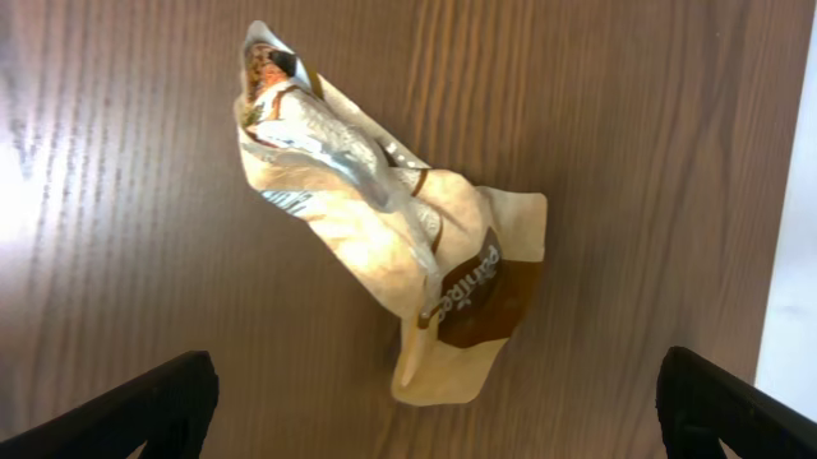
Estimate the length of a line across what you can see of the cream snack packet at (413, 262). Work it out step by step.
Physical size ≈ 16.0 cm
Edge pixels: (242, 157), (514, 324)
Size in pixels = √((514 - 242)² + (324 - 157)²) = 319 px
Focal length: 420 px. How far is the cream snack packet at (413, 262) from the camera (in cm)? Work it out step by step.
Depth = focal length · physical size / size in pixels = 420 · 16.0 / 319 = 21.1 cm
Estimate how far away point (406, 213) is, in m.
0.195
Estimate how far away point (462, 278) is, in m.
0.229
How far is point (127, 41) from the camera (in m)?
0.198
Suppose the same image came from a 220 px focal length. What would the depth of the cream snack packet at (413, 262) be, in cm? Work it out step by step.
Depth = focal length · physical size / size in pixels = 220 · 16.0 / 319 = 11.0 cm
